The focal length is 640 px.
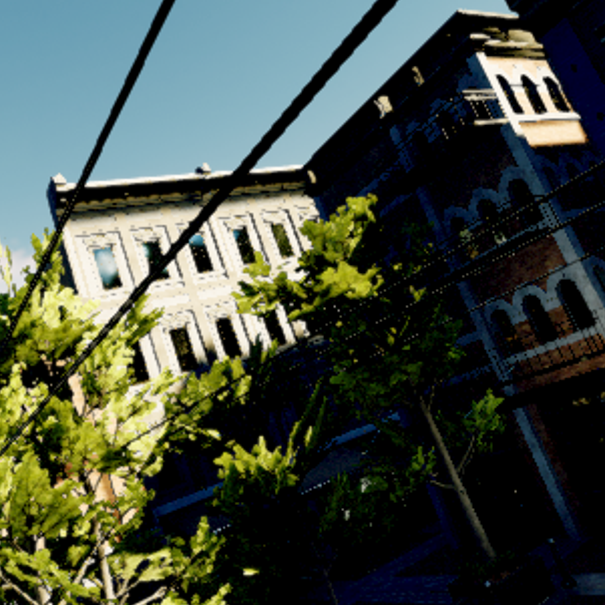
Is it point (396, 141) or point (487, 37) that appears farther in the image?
point (396, 141)

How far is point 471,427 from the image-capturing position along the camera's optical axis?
13.0m

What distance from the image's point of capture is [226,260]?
21664 mm

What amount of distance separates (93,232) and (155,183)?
8.58 feet

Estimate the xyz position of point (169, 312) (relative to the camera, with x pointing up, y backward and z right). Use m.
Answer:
(-0.25, -19.99, -4.16)

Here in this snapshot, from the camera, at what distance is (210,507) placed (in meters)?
11.3

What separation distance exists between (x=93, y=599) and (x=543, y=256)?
11136 mm

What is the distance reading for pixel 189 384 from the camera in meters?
10.7

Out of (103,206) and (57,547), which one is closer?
(57,547)

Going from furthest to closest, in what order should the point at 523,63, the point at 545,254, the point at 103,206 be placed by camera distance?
the point at 103,206 → the point at 523,63 → the point at 545,254

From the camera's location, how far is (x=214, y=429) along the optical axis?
12.1 meters

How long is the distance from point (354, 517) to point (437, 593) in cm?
600

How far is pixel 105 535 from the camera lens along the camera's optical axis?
29.9 ft

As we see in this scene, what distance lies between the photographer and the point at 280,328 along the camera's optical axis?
22074mm

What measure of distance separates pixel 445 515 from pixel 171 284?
1058 cm

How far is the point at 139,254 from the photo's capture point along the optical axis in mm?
20303

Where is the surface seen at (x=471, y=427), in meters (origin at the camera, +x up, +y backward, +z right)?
(-2.39, -13.02, 3.30)

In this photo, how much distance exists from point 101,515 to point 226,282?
12569 mm

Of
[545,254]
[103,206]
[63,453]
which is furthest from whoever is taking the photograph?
[103,206]

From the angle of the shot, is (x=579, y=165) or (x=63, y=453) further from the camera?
(x=579, y=165)

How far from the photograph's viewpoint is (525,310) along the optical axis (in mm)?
15279

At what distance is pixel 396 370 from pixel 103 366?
514 cm

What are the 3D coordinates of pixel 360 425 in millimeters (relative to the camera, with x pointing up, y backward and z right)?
(-4085, -22408, 1944)
